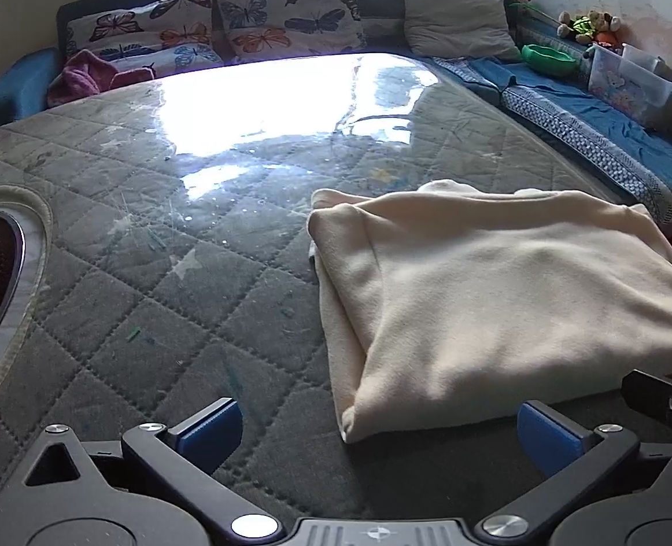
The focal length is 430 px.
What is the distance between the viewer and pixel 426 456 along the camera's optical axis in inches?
6.78

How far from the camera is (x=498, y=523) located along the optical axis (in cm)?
5.7

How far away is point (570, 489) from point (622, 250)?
0.847 ft

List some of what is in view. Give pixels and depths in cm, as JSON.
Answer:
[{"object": "quilted grey table", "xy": [159, 251], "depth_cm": 25.7}, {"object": "cream garment", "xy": [512, 297], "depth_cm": 21.6}]

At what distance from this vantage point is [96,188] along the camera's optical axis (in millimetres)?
309

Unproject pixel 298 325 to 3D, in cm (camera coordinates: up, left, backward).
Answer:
(-2.7, 2.0, -22.1)

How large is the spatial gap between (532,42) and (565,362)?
234.8 centimetres

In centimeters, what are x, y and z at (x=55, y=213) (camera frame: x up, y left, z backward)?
(5.0, 22.4, -28.6)

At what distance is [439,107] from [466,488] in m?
0.406

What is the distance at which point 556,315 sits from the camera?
0.677ft

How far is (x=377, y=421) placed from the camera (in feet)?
0.524

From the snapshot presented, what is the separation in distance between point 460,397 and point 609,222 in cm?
21.5

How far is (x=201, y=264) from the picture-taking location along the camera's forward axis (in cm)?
25.0

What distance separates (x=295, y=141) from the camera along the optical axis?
0.366 meters

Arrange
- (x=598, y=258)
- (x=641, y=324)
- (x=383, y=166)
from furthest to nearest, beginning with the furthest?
(x=383, y=166)
(x=598, y=258)
(x=641, y=324)

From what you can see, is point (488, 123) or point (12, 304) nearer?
point (12, 304)

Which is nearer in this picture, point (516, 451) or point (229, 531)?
point (229, 531)

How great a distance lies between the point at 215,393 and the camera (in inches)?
7.47
